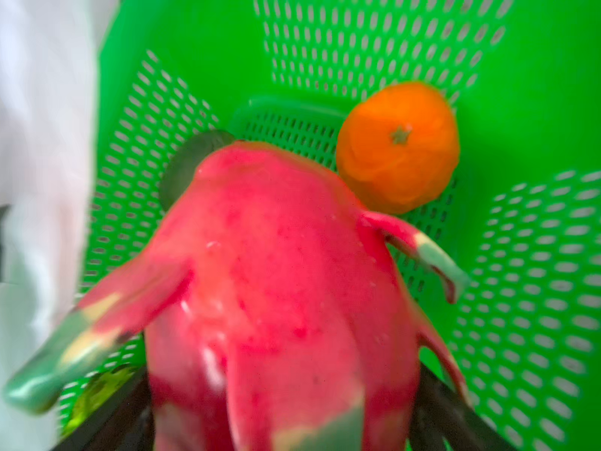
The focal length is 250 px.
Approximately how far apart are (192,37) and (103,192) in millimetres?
108

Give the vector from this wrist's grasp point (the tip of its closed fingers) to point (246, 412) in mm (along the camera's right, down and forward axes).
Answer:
(-4, -12, -40)

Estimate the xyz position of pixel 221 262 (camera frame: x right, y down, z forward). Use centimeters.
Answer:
(-2.1, 0.9, 6.5)

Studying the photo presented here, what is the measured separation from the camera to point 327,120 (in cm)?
19.9

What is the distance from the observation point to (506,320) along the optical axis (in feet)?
0.409

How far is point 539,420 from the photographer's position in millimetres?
100

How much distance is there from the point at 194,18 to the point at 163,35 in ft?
0.069

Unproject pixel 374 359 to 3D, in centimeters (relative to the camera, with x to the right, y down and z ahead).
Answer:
(1.9, 3.3, 6.9)

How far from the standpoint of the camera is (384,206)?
5.89 inches

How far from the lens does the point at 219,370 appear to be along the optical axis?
5.8 cm

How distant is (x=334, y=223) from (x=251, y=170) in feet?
0.100

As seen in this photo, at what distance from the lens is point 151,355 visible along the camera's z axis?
0.220 feet

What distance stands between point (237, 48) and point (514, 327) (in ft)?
0.711

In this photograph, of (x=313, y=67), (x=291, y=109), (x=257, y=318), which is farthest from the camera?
(x=291, y=109)

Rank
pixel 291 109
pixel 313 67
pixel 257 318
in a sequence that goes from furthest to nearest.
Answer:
pixel 291 109 → pixel 313 67 → pixel 257 318

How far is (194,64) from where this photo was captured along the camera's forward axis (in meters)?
0.168

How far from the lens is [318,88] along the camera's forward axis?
0.609 feet

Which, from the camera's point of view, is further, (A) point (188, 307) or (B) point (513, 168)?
(B) point (513, 168)

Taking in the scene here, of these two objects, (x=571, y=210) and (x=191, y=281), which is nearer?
(x=191, y=281)

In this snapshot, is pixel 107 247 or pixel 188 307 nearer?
pixel 188 307

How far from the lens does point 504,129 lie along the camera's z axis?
0.148 m

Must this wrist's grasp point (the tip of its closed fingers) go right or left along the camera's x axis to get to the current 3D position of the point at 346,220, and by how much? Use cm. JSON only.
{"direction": "right", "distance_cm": 2.3}

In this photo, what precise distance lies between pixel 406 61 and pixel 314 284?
0.140 meters

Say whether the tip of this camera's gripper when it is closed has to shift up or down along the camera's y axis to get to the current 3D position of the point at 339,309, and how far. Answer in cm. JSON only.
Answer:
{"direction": "up", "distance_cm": 2.9}

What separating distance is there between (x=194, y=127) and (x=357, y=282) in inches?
6.76

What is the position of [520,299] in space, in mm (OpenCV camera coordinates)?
(99, 31, 122)

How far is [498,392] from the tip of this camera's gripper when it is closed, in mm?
99
